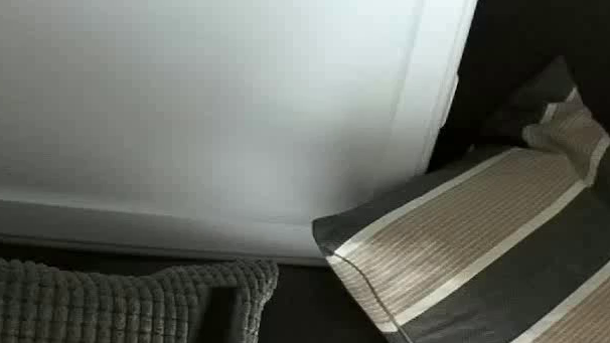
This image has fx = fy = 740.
need distance the spot at (x=375, y=59) to the spot at (x=92, y=6)
I need it in inches. No need to be exact. Answer in a sentence.
The Euclidean distance from the spot at (x=375, y=59) to the spot at (x=92, y=6) measures 11 inches.
how far past the spot at (x=233, y=310) is the spot at (x=402, y=342), depth-wise
I need it in inches. No need to be exact. Answer in a sentence.
The depth gap between the spot at (x=233, y=310) and the farther spot at (x=402, y=342) is 22 inches.
The spot at (x=92, y=6) vs the spot at (x=328, y=213): is the first one nearer the camera? (yes/no)
yes
